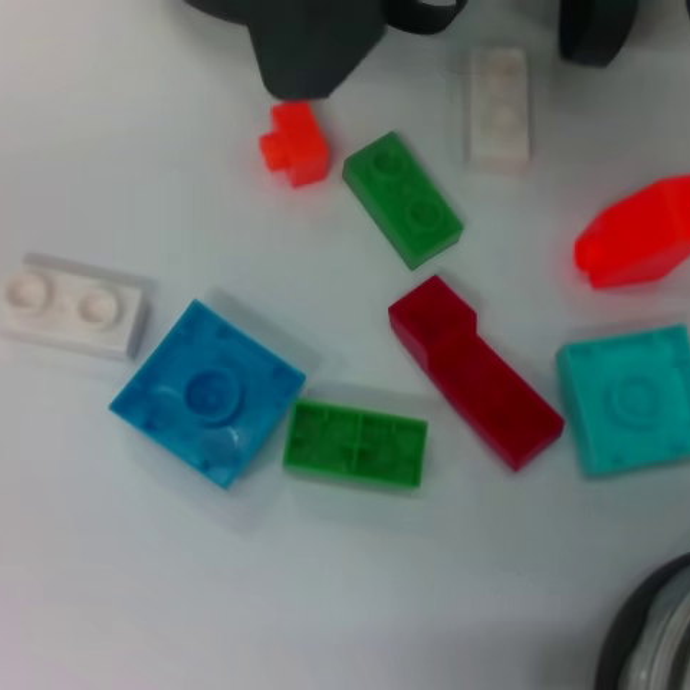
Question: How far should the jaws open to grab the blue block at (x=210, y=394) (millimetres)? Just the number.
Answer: 33

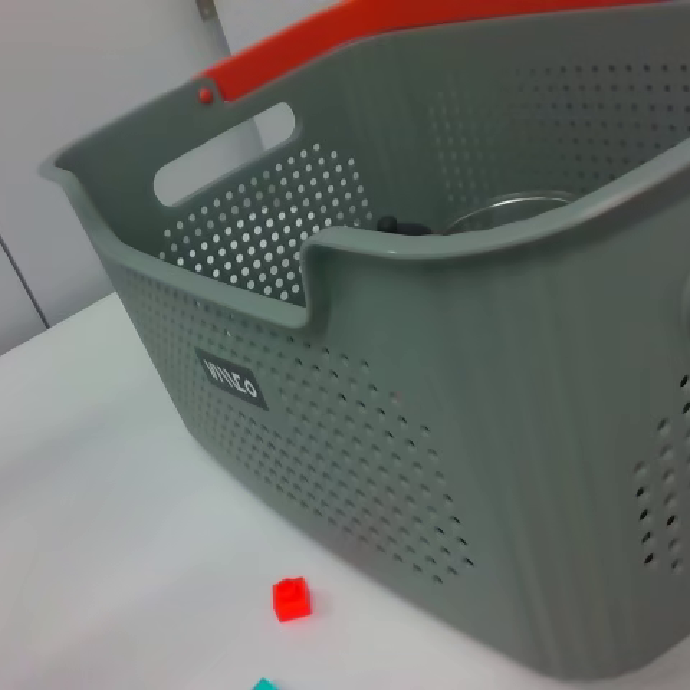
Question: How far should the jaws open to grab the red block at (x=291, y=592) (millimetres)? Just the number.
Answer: 17

